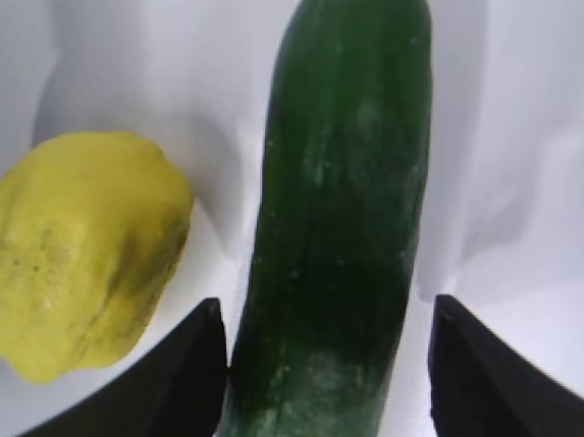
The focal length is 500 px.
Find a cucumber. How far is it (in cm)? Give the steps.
Location: (341, 256)
Opposite edges: (256, 234), (414, 259)
Size in the image = sqrt((414 - 256)^2 + (259 - 234)^2) = 160 px
Actual size: about 3.4 cm
Depth = focal length * actual size / size in the image = 500 * 3.4 / 160 = 10.6 cm
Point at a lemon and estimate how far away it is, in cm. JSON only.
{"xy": [87, 250], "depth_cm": 10.5}
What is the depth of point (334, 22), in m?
0.094
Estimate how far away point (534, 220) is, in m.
0.128
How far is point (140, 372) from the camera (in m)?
0.085
